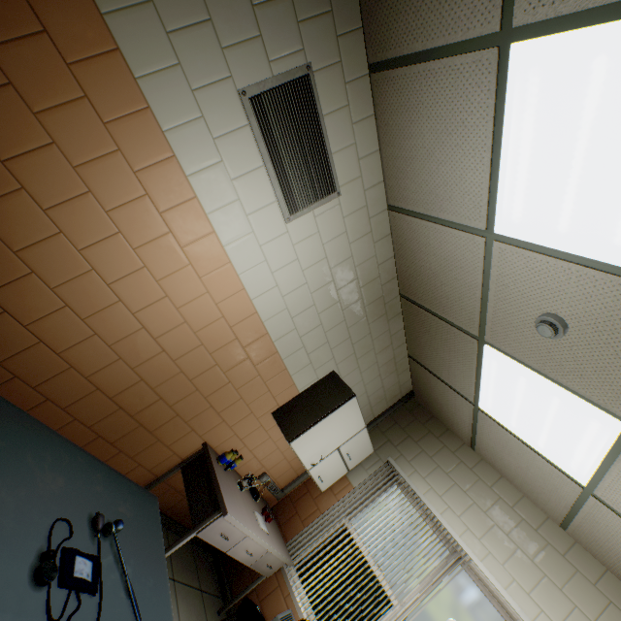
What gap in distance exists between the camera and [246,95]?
1.86 metres

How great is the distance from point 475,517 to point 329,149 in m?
3.93

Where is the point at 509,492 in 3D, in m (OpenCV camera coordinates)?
(2.20, 2.01, 3.43)

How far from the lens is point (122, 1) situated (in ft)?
4.79

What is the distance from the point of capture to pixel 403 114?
6.85 feet

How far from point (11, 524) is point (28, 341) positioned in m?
1.29

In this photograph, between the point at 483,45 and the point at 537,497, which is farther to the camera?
the point at 537,497

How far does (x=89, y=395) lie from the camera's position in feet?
7.25

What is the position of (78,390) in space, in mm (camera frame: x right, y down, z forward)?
(-1612, 555, 2154)

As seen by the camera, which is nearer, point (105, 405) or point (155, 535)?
point (155, 535)

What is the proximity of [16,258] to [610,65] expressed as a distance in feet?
9.33

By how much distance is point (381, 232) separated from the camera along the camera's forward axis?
288cm

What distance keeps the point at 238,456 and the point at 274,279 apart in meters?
1.99

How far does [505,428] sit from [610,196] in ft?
7.86

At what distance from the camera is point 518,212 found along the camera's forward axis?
1764 mm

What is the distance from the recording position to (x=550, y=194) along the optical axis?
1575mm

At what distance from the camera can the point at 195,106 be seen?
1.77 meters

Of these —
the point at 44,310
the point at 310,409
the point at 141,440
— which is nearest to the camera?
the point at 44,310

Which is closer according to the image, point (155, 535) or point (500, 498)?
point (155, 535)

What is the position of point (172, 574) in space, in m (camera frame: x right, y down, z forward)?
(-1.27, 2.42, 2.85)

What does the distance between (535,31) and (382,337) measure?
272cm

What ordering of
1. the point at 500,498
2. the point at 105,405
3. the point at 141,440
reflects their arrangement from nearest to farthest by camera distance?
the point at 105,405 → the point at 141,440 → the point at 500,498

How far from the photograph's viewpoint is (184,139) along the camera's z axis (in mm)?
1816
